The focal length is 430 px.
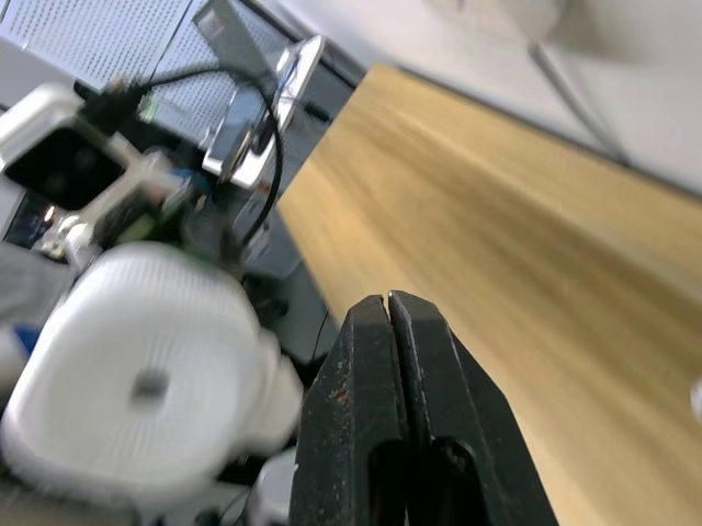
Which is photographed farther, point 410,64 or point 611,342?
point 410,64

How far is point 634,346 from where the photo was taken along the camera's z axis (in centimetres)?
28.1

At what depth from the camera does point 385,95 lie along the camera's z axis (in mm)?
637

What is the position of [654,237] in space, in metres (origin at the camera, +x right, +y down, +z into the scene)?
(0.209, -0.015, 0.294)

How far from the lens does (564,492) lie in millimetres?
278

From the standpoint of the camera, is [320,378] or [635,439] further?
[635,439]

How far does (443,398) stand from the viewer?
6.2 cm

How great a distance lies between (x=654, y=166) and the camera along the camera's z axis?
317 mm

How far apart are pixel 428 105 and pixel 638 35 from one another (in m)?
0.346

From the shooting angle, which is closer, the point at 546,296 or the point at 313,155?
the point at 546,296

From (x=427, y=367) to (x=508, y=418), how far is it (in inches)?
0.54

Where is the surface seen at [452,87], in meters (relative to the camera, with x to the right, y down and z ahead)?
(0.123, -0.215, 0.531)

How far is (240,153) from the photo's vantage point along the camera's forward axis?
3.674ft

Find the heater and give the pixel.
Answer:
(142, 384)

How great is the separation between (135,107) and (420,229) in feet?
1.062

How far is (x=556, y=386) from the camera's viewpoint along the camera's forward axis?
0.307m

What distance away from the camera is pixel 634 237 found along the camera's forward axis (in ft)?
0.997

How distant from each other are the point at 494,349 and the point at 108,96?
1.034 feet
